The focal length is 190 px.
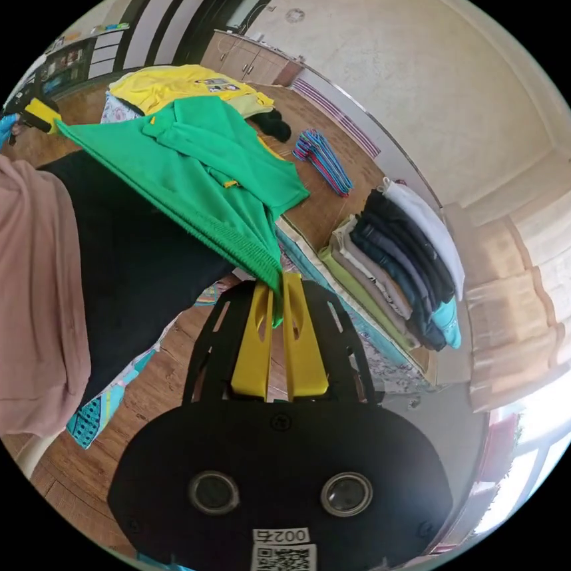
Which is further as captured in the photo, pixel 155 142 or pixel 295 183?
pixel 295 183

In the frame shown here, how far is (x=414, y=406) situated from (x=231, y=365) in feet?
5.658

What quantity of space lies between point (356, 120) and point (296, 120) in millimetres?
1210

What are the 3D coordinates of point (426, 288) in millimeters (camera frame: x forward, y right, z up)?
(485, 435, -13)

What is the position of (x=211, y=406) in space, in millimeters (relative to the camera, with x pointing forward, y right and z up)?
(48, -22, -38)

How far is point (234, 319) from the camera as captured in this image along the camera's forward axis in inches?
3.33

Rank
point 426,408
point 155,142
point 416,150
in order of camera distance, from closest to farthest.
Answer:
point 155,142, point 426,408, point 416,150

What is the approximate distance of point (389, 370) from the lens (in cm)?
96.5

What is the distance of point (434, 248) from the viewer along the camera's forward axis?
41.0 centimetres

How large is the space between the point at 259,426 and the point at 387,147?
2680 millimetres

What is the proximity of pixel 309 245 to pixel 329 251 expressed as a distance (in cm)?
7.0

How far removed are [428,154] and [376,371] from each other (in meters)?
2.451

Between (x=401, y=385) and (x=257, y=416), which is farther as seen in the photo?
(x=401, y=385)

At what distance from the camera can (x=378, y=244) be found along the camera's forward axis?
46.5cm

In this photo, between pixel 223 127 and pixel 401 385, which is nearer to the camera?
pixel 223 127

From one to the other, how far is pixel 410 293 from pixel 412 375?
75.0cm

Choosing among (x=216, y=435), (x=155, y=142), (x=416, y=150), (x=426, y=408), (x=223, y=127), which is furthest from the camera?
(x=416, y=150)

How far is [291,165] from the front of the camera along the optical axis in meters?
0.686

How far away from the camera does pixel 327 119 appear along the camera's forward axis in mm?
1576

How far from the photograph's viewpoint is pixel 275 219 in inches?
21.65

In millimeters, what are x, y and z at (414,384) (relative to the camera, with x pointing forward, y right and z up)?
(987, 873, -676)

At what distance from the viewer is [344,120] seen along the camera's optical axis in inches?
64.64

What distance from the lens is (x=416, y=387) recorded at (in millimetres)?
1007
